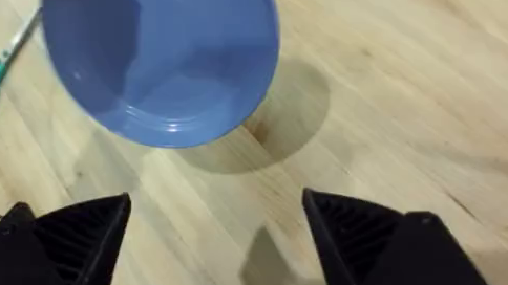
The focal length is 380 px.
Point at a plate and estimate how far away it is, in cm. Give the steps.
Location: (163, 46)
Edge pixels: (54, 64), (275, 64)
Span in pixels = 275 - 54 = 221 px
Real span: about 17.1 cm
Distance from the camera = focal length * real span / span in pixels = 380 * 17.1 / 221 = 29.4 cm
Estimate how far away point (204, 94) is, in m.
0.309
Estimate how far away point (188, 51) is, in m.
0.299
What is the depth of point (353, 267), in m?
0.133
